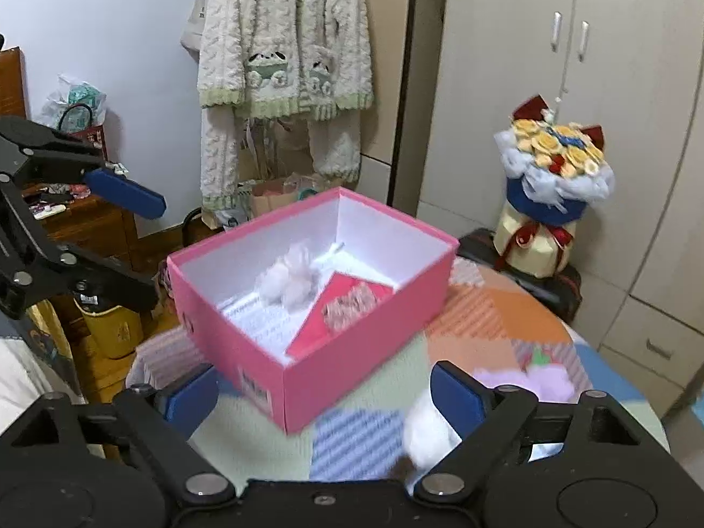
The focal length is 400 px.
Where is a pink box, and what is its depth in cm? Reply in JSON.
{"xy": [352, 234], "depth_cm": 61.3}
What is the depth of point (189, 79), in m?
1.481
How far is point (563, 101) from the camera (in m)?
0.805
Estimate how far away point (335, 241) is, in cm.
63.8
